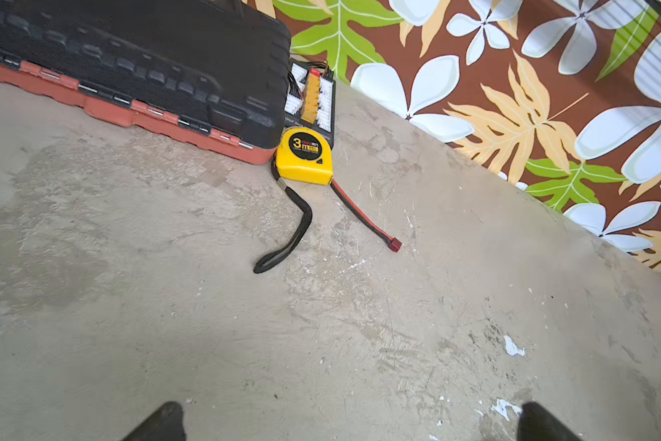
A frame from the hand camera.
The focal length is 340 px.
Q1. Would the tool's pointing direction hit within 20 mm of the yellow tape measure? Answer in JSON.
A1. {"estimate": false}

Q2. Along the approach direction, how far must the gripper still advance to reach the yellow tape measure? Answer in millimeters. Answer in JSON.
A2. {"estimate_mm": 273}

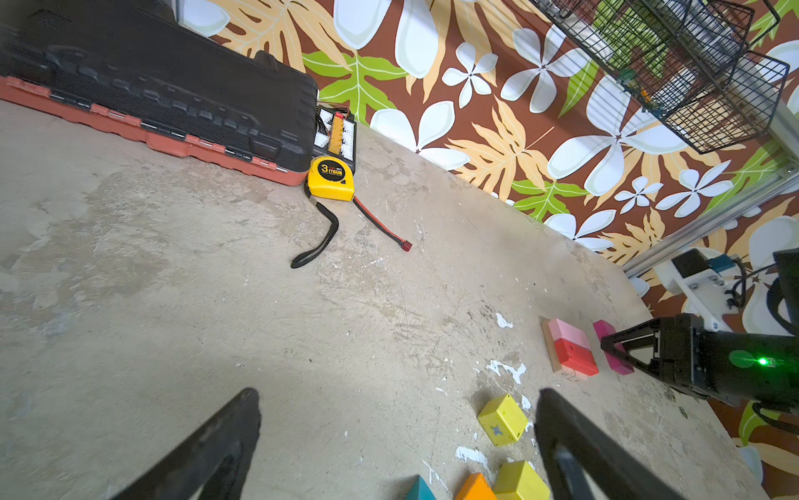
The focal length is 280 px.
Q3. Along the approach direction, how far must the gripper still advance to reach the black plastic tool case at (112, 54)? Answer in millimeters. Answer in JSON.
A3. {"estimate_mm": 236}

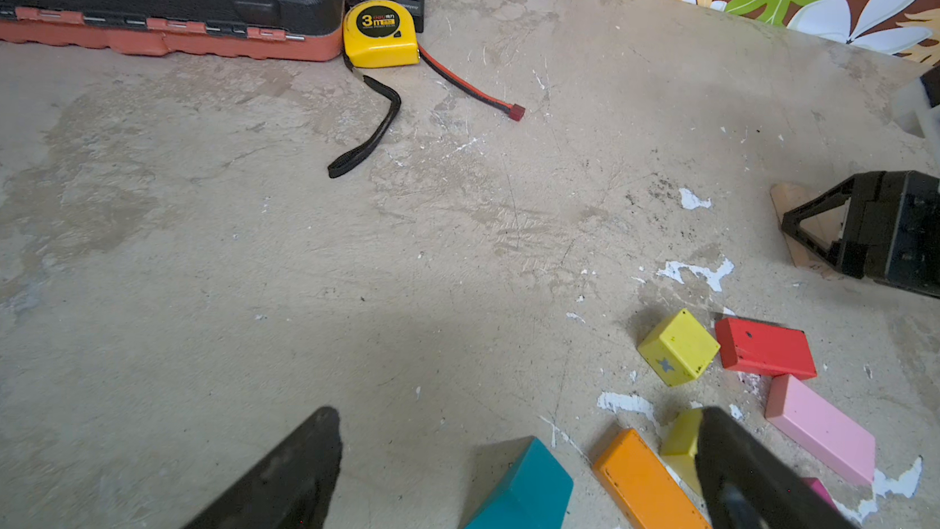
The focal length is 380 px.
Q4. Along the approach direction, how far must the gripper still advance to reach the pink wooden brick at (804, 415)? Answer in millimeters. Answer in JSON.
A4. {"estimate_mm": 95}

